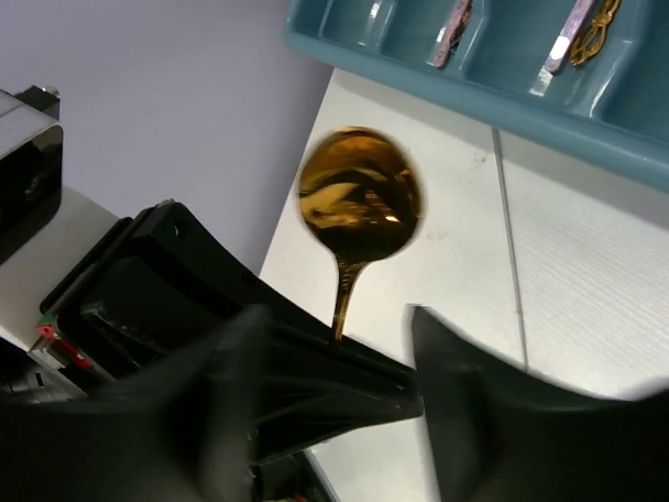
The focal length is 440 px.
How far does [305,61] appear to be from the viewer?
0.601m

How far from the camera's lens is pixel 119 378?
0.138 metres

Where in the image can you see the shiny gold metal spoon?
(357,195)

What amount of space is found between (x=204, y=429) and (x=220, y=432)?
0.040 feet

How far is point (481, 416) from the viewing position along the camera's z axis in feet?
0.242

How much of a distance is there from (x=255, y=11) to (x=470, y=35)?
12.18 inches

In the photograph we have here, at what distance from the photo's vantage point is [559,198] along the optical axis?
1.110ft

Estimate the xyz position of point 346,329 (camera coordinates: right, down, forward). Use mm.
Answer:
(14, 95, 523)

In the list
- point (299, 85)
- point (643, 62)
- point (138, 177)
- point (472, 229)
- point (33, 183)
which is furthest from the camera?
point (299, 85)

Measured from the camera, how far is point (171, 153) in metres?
0.578

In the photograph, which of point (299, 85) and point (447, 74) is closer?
point (447, 74)

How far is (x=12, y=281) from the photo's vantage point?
14.1 centimetres

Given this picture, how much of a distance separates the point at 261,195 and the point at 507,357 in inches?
17.56

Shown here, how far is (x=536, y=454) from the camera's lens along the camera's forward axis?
5.3 cm

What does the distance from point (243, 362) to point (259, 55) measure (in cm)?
53.9

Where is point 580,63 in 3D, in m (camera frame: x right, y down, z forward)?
(0.184, -0.141, 0.321)

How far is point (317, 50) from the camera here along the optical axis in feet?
1.511

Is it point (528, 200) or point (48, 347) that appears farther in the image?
point (528, 200)
